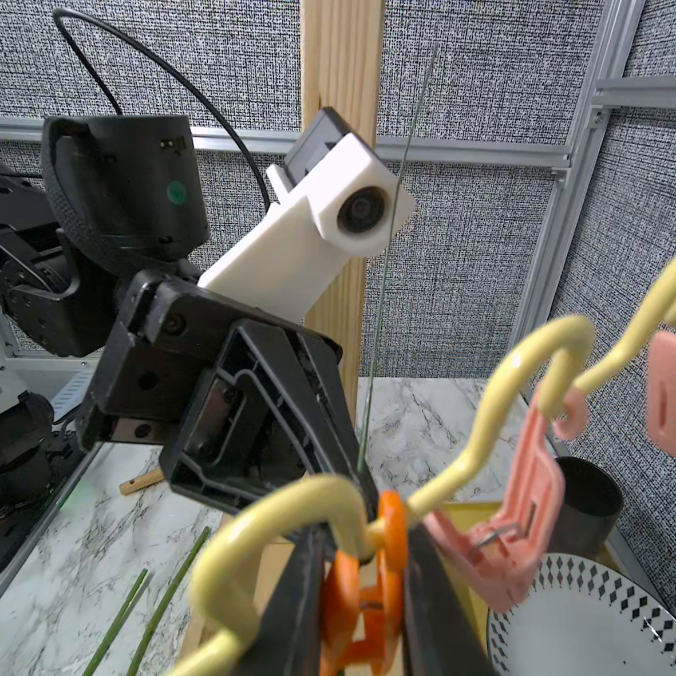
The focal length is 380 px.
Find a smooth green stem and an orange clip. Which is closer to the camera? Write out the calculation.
Smooth green stem: pixel (173, 585), depth ≈ 42.4 cm
Orange clip: pixel (379, 602), depth ≈ 7.4 cm
Comparison: 7.4 < 42.4
Closer to the camera: orange clip
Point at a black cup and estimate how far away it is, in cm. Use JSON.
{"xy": [593, 494], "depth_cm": 44.9}
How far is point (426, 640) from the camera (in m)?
0.062
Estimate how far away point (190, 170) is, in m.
0.187
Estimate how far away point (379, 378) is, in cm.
75.7
